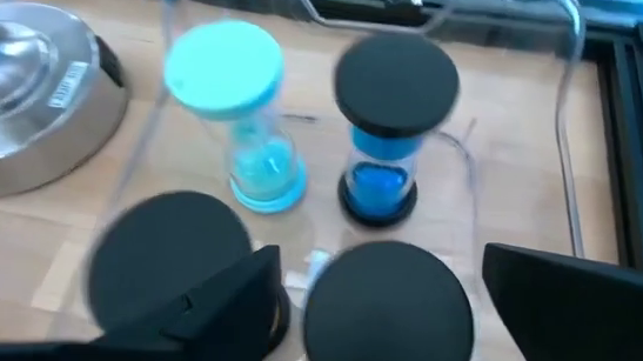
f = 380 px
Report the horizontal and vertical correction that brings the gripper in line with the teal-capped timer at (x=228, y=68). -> Left: 56 millimetres, up: 51 millimetres
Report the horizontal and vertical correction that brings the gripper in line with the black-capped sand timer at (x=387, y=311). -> Left: 1 millimetre, down: 10 millimetres
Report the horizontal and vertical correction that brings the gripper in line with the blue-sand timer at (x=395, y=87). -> Right: 5 millimetres, up: 44 millimetres
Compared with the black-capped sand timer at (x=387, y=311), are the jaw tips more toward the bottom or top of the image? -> Top
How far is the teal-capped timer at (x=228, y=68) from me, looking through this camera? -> 142 millimetres
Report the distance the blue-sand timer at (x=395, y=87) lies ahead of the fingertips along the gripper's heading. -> 46 millimetres
